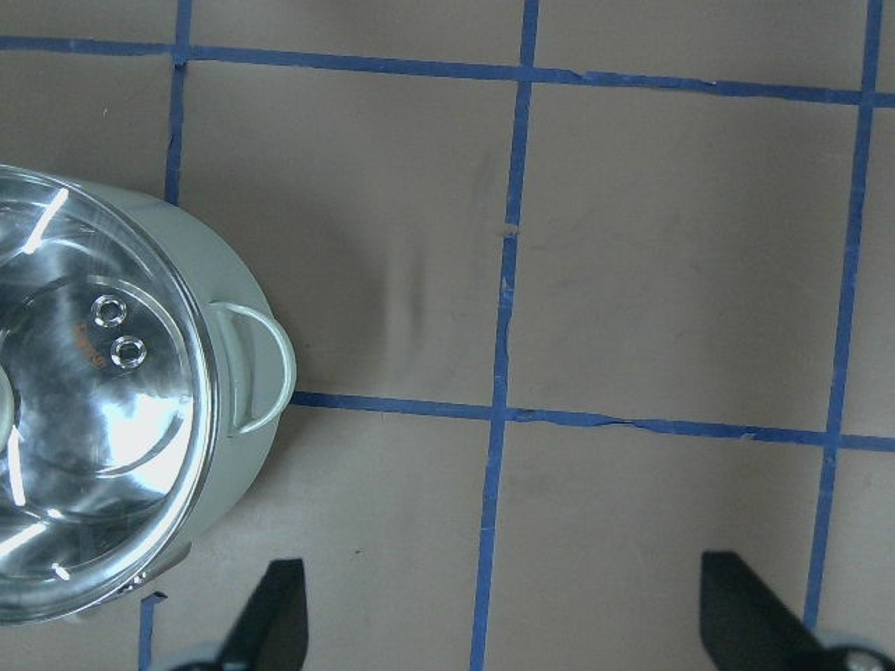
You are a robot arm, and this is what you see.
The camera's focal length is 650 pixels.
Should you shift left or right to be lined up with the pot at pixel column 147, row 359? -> Left!
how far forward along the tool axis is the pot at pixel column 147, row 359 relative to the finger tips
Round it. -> 0.27m.
